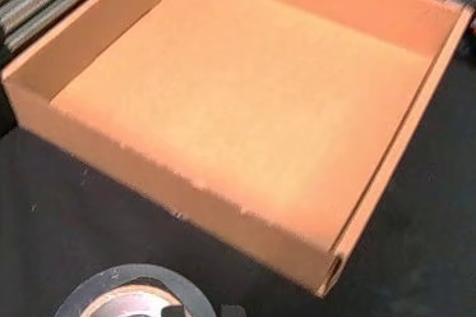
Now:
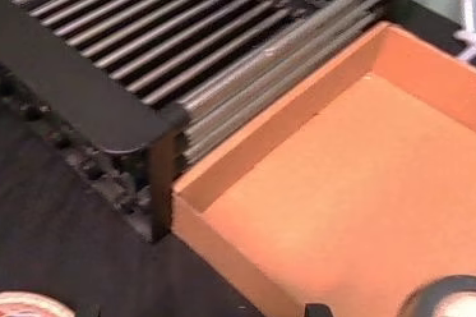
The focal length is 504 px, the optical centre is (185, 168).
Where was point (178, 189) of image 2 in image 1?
[5, 76]
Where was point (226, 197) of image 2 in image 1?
[67, 89]
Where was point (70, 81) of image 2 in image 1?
out of view
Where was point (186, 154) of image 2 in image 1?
[8, 44]
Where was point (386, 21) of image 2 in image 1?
out of view
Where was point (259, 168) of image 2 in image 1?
[97, 62]
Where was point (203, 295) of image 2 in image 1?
[50, 169]
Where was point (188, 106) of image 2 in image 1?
out of view
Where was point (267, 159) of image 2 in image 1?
[104, 54]
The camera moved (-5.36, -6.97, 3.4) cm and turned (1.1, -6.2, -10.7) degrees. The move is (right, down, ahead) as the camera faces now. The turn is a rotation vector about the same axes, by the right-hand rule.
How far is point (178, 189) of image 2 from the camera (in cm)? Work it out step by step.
Same point in image 1: (5, 76)
Lens distortion: small
With the camera's turn undone = (5, 76) rotated by (-1.1, 6.2, 10.7) degrees = (83, 63)
Shift in y = 63 - 189 = -126 px
Pixels from centre = 63 - 168 = -105 px
Depth = (focal length * move down - pixels from centre * move ahead) / shift = (504 * (-6.97) - (-105) * 3.4) / (-126) = (-3512.88 - (-357)) / (-126) = -3155.88 / (-126) = 25.0 cm
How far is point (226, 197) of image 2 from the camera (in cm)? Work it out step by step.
Same point in image 1: (67, 89)
Lens distortion: small
With the camera's turn undone = (67, 89) rotated by (-1.1, 6.2, 10.7) degrees = (139, 85)
Shift in y = 85 - 197 = -112 px
Pixels from centre = 85 - 168 = -83 px
Depth = (focal length * move down - pixels from centre * move ahead) / shift = (504 * (-6.97) - (-83) * 3.4) / (-112) = (-3512.88 - (-282.2)) / (-112) = -3230.68 / (-112) = 28.8 cm
